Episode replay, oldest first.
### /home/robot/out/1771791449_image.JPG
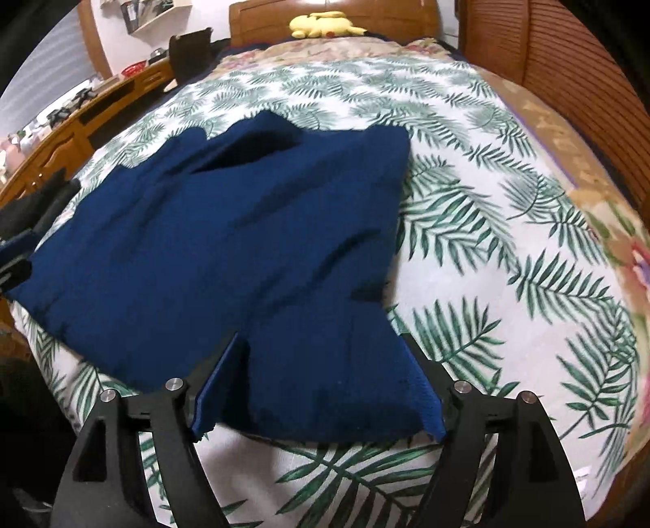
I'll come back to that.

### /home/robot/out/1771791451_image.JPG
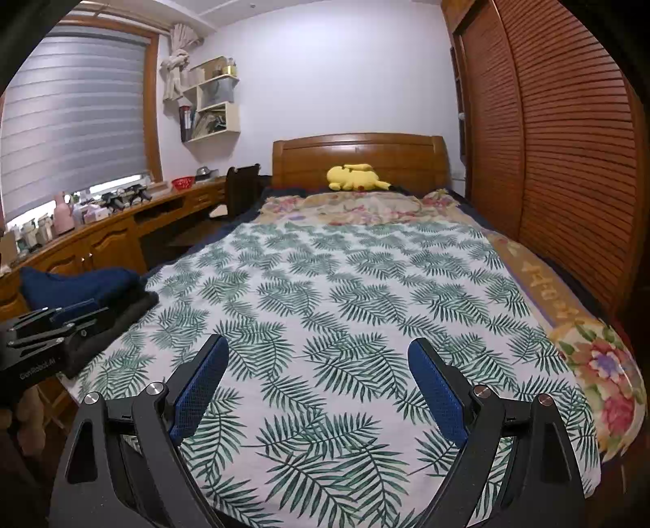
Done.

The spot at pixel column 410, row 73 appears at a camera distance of 151.2 cm.
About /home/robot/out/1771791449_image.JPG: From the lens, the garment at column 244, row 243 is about 17.0 cm away.
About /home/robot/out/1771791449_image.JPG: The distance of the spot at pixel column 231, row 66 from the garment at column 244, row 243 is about 151.4 cm.
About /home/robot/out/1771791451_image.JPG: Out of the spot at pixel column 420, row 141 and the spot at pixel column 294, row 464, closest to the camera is the spot at pixel column 294, row 464.
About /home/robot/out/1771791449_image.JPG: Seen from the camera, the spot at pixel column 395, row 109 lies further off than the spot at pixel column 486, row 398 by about 27.1 cm.
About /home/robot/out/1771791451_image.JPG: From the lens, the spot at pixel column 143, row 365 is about 37.1 cm away.
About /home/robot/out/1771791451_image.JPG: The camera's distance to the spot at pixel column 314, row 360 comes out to 42.7 cm.
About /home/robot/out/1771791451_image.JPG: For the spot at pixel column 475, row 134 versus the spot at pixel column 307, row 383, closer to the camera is the spot at pixel column 307, row 383.
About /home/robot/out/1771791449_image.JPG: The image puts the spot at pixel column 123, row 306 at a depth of 14.5 cm.
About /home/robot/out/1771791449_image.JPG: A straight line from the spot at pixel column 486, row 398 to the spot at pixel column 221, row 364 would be 10.1 cm long.
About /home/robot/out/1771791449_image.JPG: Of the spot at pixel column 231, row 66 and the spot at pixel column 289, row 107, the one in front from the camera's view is the spot at pixel column 289, row 107.
